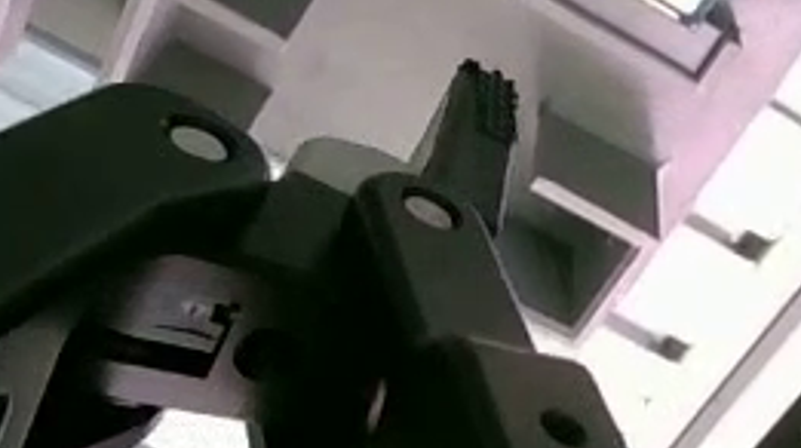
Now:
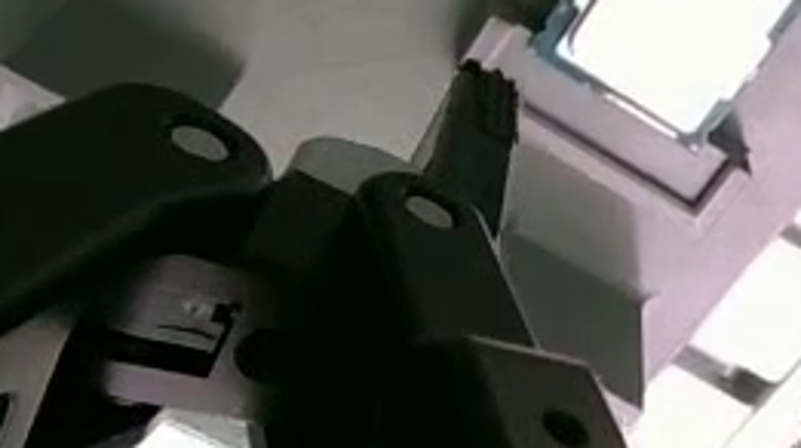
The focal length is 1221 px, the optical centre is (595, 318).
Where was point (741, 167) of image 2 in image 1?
[733, 41]
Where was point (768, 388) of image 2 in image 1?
[767, 245]
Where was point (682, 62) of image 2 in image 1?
out of view
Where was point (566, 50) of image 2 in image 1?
out of view
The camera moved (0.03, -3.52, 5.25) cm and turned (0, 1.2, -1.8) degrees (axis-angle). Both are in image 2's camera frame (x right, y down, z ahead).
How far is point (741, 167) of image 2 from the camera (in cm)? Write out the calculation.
Match in image 1: (733, 41)
Lens distortion: small
With the camera's turn undone = (733, 41) rotated by (0, -1.2, 1.8) degrees = (716, 46)
Parallax in y = 46 - 167 = -121 px
Pixels from centre = 46 - 318 = -272 px
Depth = (focal length * move down - pixels from centre * move ahead) / parallax = (1221 * (-3.52) - (-272) * 5.25) / (-121) = (-4297.92 - (-1428)) / (-121) = -2869.92 / (-121) = 23.7 cm
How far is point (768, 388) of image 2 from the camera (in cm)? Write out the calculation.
Match in image 1: (767, 245)
Lens distortion: small
With the camera's turn undone = (767, 245) rotated by (0, -1.2, 1.8) degrees = (743, 250)
Parallax in y = 250 - 388 = -138 px
Pixels from centre = 250 - 318 = -68 px
Depth = (focal length * move down - pixels from centre * move ahead) / parallax = (1221 * (-3.52) - (-68) * 5.25) / (-138) = (-4297.92 - (-357)) / (-138) = -3940.92 / (-138) = 28.6 cm
